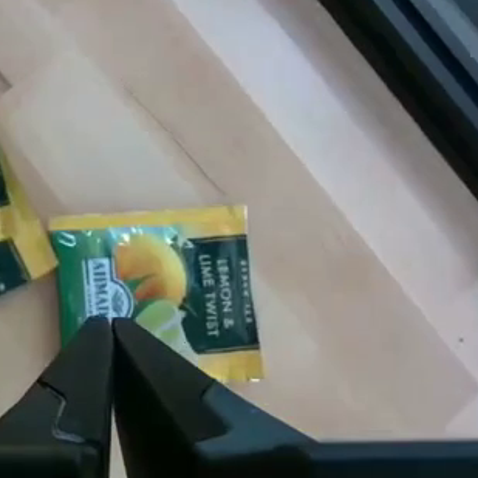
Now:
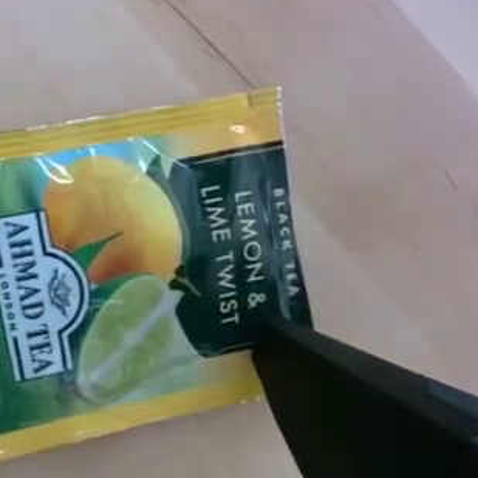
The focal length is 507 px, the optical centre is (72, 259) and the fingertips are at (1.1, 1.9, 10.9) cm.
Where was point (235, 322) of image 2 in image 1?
[216, 335]
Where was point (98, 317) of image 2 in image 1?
[137, 319]
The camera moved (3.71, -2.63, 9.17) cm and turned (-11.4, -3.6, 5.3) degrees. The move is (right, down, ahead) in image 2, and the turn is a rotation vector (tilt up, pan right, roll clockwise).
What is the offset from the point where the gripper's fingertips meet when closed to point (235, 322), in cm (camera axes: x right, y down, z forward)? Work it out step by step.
In image 1: (216, 335)
Lens distortion: small
With the camera's turn undone = (216, 335) rotated by (11.4, 3.6, -5.3) degrees = (252, 219)
Shift in y = 219 − 322 = -103 px
Pixels from centre = 219 − 259 = -40 px
Depth = (focal length × move down − pixels from centre × move ahead) ÷ shift = (507 × (-2.63) − (-40) × 9.17) ÷ (-103) = (-1333.41 − (-366.8)) ÷ (-103) = -966.61 ÷ (-103) = 9.4 cm
Right of the camera = (x − centre x) × depth ÷ focal length = (235 − 72) × 9.4 ÷ 507 = 3.0 cm
Down from the camera = (y − centre y) × depth ÷ focal length = (322 − 259) × 9.4 ÷ 507 = 1.2 cm
Offset = (right, down, depth) − fingertips = (3.0, 1.2, 9.4) − (1.1, 1.9, 10.9) = (1.9, -0.7, -1.5) cm
If I closed now, would that point be between the fingertips? maybe
